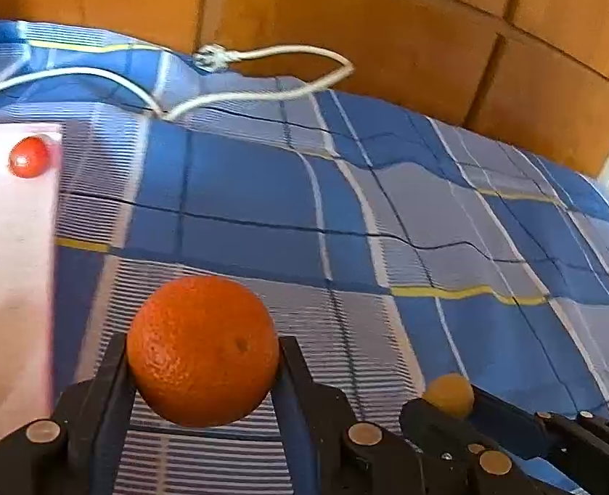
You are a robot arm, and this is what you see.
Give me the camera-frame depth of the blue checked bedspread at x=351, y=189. Approx. 37.4 cm.
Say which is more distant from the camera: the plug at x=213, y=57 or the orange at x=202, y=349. The plug.
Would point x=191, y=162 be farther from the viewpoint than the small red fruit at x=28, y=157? Yes.
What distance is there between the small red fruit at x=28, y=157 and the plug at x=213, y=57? Approx. 28.4 cm.
